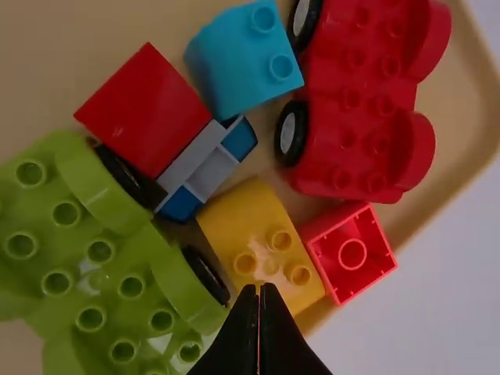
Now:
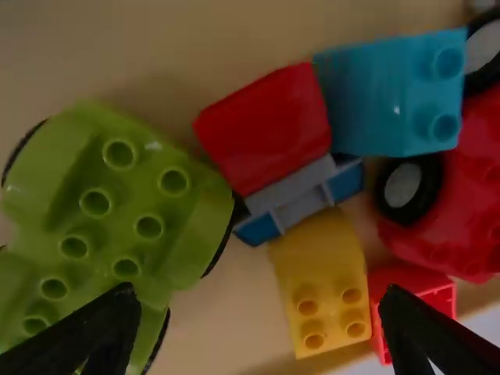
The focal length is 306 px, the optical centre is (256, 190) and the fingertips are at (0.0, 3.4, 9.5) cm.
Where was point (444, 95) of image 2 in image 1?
[273, 43]
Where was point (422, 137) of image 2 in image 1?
[271, 81]
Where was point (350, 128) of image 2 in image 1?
[221, 95]
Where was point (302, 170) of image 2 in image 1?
[196, 139]
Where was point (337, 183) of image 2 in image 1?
[231, 142]
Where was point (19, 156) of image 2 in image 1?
out of view
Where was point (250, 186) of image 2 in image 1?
[157, 167]
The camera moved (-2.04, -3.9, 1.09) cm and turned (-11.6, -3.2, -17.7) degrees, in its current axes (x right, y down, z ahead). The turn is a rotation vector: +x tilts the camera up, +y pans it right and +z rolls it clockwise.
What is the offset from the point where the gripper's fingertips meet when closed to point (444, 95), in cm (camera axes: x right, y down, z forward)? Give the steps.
Match in image 1: (273, 43)
Lens distortion: small
Without the rotation = (273, 43) rotated by (11.6, 3.2, 17.7) degrees = (354, -26)
Disparity in y = -26 - 95 = -121 px
Pixels from centre = -26 - 190 = -216 px
Depth = (focal length × move down - pixels from centre × move ahead) / disparity = (306 × (-3.9) - (-216) × 1.09) / (-121) = (-1193.4 - (-235.44)) / (-121) = -957.96 / (-121) = 7.9 cm
Right of the camera = (x - centre x) × depth / focal length = (444 - 256) × 7.9 / 306 = 4.9 cm
Down from the camera = (y - centre y) × depth / focal length = (95 - 190) × 7.9 / 306 = -2.5 cm
Offset = (right, down, depth) - fingertips = (4.9, -2.5, 7.9) - (0.0, 3.4, 9.5) = (4.9, -5.9, -1.6) cm
Between the fingers? no
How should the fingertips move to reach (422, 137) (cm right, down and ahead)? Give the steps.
Match in image 1: (271, 81)
Lens distortion: small
Without the rotation = (271, 81) rotated by (11.6, 3.2, 17.7) degrees = (336, 19)
Disparity in y = 19 - 137 = -118 px
Pixels from centre = 19 - 190 = -171 px
Depth = (focal length × move down - pixels from centre × move ahead) / disparity = (306 × (-3.9) - (-171) × 1.09) / (-118) = (-1193.4 - (-186.39)) / (-118) = -1007.01 / (-118) = 8.5 cm
Right of the camera = (x - centre x) × depth / focal length = (422 - 256) × 8.5 / 306 = 4.6 cm
Down from the camera = (y - centre y) × depth / focal length = (137 - 190) × 8.5 / 306 = -1.5 cm
Offset = (right, down, depth) - fingertips = (4.6, -1.5, 8.5) - (0.0, 3.4, 9.5) = (4.6, -4.9, -1.0) cm
Between the fingers? no
